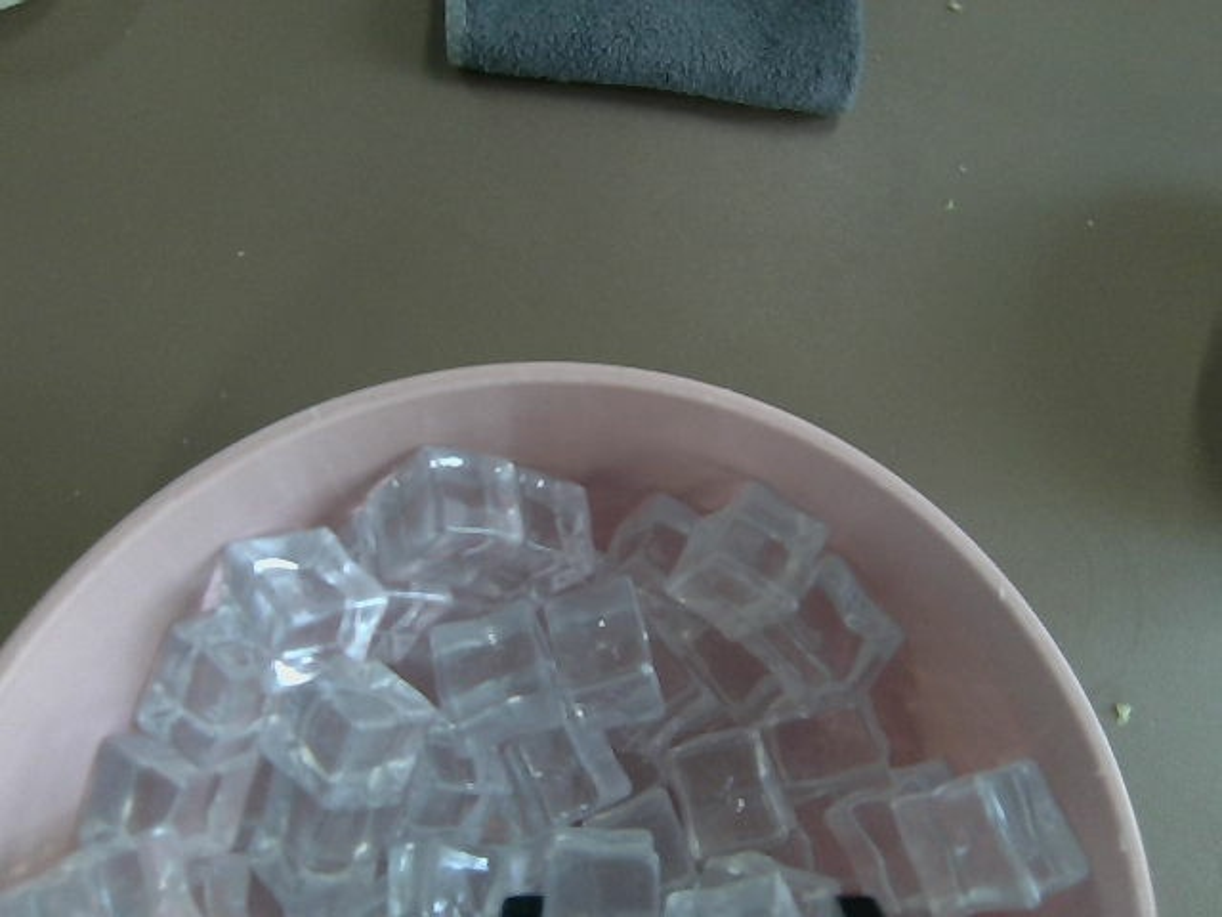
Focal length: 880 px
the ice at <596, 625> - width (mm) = 20
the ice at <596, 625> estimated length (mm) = 31
